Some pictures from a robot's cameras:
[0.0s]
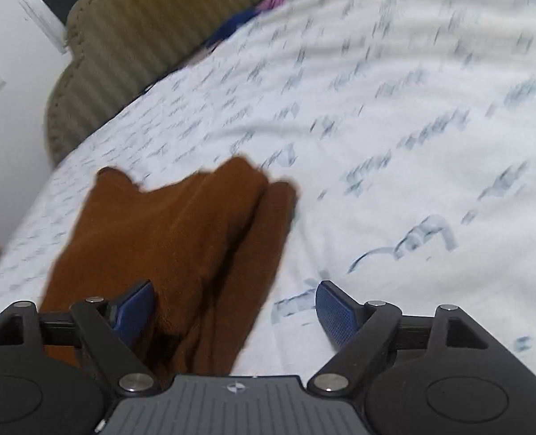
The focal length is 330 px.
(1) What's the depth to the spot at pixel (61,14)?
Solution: Roughly 1.098 metres
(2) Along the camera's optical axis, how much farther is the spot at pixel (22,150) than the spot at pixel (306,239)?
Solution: Roughly 0.921 metres
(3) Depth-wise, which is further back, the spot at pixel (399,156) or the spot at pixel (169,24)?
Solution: The spot at pixel (169,24)
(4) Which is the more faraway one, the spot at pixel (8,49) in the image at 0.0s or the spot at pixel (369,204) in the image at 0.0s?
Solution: The spot at pixel (8,49) in the image at 0.0s
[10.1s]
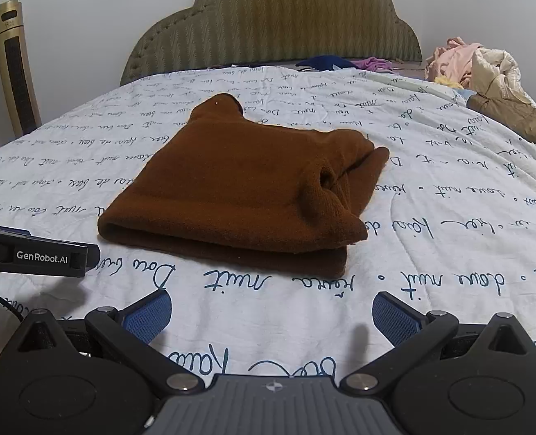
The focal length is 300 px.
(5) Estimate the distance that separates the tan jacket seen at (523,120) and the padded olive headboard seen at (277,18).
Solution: Roughly 1.371 metres
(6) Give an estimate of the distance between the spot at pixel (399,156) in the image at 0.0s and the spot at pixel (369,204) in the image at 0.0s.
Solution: Roughly 0.038 metres
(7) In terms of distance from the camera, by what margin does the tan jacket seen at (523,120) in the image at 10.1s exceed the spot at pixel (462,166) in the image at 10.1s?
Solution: Roughly 0.082 metres
